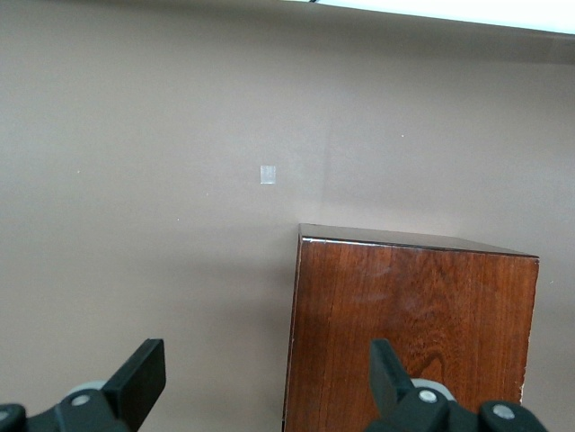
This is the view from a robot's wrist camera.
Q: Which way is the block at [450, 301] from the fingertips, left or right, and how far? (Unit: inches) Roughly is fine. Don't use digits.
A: seven inches to the right
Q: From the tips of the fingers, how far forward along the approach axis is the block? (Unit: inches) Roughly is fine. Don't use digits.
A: eight inches
